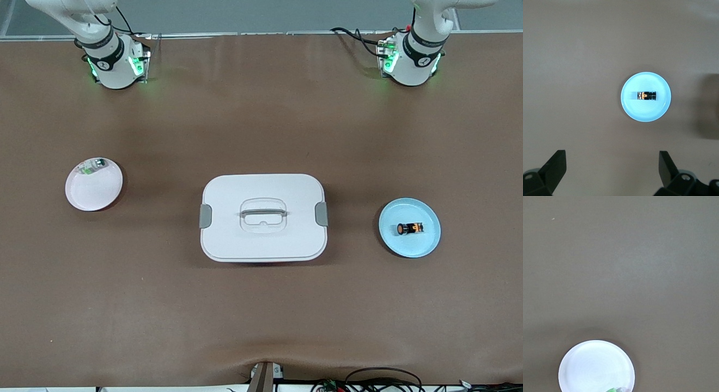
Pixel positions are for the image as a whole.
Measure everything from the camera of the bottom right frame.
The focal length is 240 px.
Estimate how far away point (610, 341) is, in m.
0.580
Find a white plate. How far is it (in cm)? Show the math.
Position in the image: (582, 368)
Edges: (560, 387), (630, 362)
Apparent span = sqrt((630 - 560)^2 + (387 - 362)^2) = 74 px
Actual span ≈ 18.2 cm
Depth = focal length * actual span / apparent span = 240 * 18.2 / 74 = 59.0 cm
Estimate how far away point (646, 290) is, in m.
0.557
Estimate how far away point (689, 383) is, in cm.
58.6
